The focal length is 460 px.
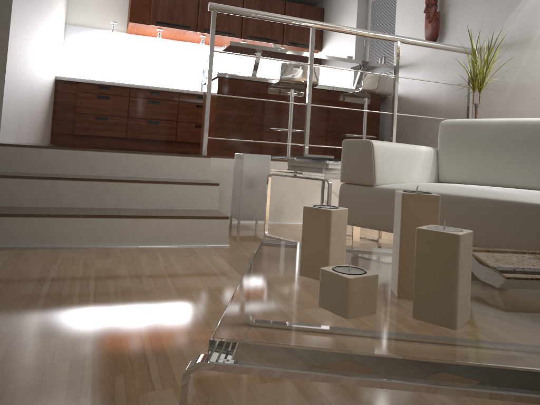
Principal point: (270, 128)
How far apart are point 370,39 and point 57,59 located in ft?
12.6

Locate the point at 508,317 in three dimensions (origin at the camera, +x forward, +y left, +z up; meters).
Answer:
(0.73, -0.38, -0.30)

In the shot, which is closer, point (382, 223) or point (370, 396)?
point (370, 396)

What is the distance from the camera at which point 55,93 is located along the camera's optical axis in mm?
5524

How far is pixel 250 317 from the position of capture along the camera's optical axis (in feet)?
2.17

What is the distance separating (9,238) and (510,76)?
3.51 metres

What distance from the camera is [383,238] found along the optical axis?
2.92m

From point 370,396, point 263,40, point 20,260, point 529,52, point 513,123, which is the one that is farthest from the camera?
point 263,40

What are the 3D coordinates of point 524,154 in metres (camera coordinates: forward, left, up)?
(2.16, -1.19, -0.12)

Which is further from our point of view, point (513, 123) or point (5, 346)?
point (513, 123)

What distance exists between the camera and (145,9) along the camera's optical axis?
5.92 metres

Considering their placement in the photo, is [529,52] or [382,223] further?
[529,52]

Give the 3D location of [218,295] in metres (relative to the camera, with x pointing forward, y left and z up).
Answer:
(1.56, 0.17, -0.56)

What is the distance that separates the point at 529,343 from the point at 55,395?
83cm

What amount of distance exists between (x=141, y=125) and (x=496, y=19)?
414 centimetres

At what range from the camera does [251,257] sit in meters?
1.25

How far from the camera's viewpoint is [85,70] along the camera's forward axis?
245 inches

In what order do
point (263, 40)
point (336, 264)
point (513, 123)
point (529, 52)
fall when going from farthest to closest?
point (263, 40), point (529, 52), point (513, 123), point (336, 264)

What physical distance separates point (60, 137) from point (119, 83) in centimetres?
96

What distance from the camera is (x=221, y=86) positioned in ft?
14.7

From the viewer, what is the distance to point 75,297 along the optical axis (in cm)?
144

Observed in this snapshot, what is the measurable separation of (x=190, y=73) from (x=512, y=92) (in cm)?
440

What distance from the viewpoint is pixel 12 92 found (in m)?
2.97
